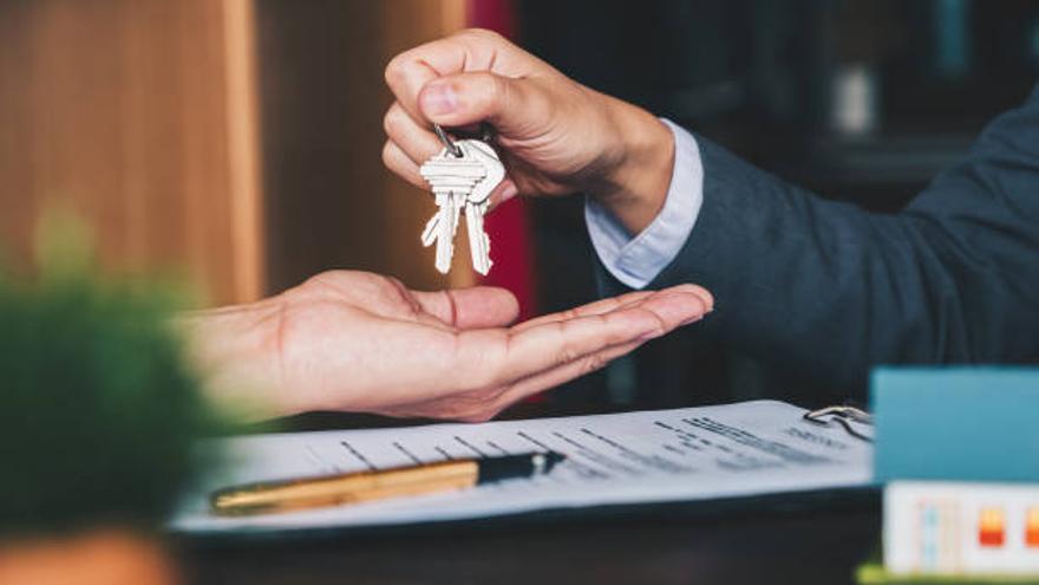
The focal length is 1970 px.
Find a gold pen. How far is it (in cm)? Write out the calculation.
Location: (377, 483)
Opposite edges: (210, 505), (561, 459)
Span in the image = sqrt((561 - 210)^2 + (505 - 459)^2) = 354 px
True span ≈ 12.2 cm
Depth = focal length * true span / span in the image = 1970 * 12.2 / 354 = 67.9 cm
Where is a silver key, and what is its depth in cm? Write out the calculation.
Location: (482, 205)
Opposite edges: (478, 272), (485, 143)
Span in the image = sqrt((485 - 478)^2 + (272 - 143)^2) = 129 px
True span ≈ 5.6 cm
Depth = focal length * true span / span in the image = 1970 * 5.6 / 129 = 85.5 cm
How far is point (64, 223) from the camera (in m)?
0.545
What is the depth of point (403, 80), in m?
0.905
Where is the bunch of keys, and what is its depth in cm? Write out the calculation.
Location: (461, 194)
Opposite edges: (445, 273), (464, 140)
Span in the image = sqrt((464 - 445)^2 + (273 - 140)^2) = 134 px
True span ≈ 5.8 cm
Depth = focal length * true span / span in the image = 1970 * 5.8 / 134 = 85.3 cm
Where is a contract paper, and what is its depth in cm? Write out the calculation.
Location: (576, 481)
Opposite edges: (184, 505), (869, 443)
Span in the image = sqrt((869 - 184)^2 + (505 - 443)^2) = 688 px
True span ≈ 25.8 cm
Depth = focal length * true span / span in the image = 1970 * 25.8 / 688 = 73.9 cm
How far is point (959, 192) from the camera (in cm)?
112.0
